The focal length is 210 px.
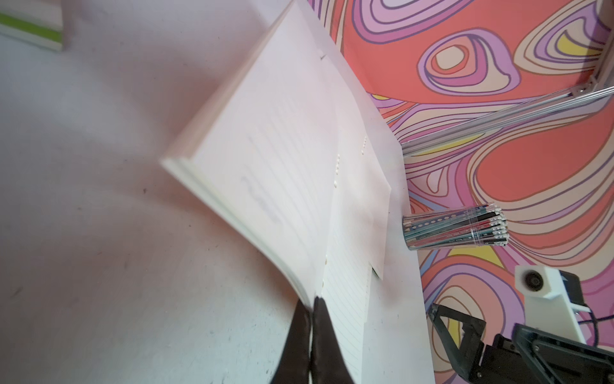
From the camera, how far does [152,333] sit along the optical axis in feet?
0.373

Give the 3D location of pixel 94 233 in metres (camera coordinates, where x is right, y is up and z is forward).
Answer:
(-0.103, -0.020, 0.104)

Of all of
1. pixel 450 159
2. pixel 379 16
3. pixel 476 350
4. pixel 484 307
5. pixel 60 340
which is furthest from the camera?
pixel 450 159

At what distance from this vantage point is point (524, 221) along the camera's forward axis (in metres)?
0.524

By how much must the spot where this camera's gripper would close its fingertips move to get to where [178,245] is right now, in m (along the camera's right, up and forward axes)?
(-0.080, 0.018, 0.036)

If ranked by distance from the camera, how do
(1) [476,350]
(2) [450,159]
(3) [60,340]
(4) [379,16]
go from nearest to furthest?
1. (3) [60,340]
2. (1) [476,350]
3. (4) [379,16]
4. (2) [450,159]

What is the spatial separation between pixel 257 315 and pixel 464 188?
682 mm

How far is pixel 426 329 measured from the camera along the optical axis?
0.506m

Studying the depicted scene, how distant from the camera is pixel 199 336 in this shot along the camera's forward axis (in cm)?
13.1

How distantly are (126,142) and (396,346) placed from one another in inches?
17.09

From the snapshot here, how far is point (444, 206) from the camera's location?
645mm

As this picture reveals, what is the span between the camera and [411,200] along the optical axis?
0.712 m

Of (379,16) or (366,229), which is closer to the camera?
(366,229)

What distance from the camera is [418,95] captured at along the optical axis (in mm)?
575

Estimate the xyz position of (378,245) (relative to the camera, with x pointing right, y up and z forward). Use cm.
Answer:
(12.1, -9.1, 37.2)

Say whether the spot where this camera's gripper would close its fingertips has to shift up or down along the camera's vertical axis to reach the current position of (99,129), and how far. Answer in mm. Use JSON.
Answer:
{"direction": "up", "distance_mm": 80}

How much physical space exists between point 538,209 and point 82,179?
78.2 centimetres

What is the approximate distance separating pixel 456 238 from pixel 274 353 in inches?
17.85

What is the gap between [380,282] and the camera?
353 millimetres

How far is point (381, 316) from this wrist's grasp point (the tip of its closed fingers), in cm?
29.3

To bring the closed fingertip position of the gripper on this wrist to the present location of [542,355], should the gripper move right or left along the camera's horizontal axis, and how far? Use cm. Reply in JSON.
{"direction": "right", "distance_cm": 18.3}

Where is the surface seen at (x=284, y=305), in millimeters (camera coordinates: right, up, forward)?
(-21, -95, 187)

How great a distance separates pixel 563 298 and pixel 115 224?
0.395 meters

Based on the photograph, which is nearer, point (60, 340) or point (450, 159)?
point (60, 340)

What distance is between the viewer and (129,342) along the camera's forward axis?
106 mm

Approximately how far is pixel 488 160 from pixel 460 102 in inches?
6.88
